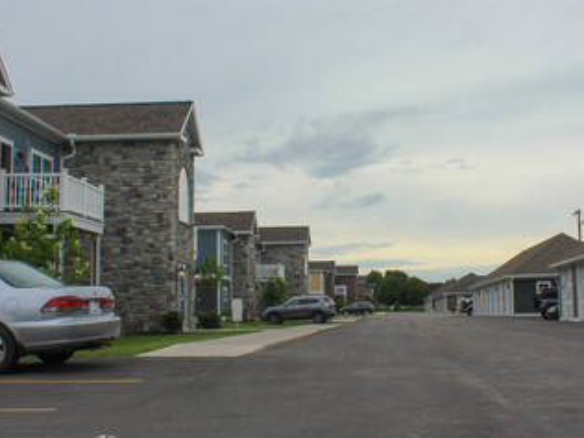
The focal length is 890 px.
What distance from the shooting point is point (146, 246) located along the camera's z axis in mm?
29868

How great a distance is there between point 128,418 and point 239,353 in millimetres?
7357

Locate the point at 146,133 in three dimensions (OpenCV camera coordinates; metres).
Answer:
(-4.72, -2.79, 29.46)

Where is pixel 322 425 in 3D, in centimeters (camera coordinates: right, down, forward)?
(26, 176, 755)

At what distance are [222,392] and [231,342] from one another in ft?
30.4

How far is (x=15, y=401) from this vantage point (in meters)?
9.65

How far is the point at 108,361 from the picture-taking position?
1456 cm

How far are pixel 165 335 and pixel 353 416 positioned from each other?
2154 cm

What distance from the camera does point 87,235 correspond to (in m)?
28.2

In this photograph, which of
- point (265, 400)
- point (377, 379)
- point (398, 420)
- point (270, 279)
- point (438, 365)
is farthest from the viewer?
point (270, 279)

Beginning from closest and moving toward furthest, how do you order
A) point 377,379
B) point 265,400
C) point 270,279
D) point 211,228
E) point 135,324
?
point 265,400 < point 377,379 < point 135,324 < point 211,228 < point 270,279

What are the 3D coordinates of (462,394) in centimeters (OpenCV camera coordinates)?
(183, 188, 940)

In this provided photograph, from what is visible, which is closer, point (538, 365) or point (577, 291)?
point (538, 365)

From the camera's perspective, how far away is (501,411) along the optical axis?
8.05 m

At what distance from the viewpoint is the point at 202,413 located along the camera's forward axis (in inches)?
334

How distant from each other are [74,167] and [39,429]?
905 inches

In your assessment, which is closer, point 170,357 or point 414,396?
point 414,396

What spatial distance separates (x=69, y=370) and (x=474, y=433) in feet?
25.2

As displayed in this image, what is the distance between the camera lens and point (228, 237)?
56276mm

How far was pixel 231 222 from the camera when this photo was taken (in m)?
60.8

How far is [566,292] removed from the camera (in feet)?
154

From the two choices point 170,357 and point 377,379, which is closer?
point 377,379

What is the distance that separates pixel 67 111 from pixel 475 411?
25.8 meters
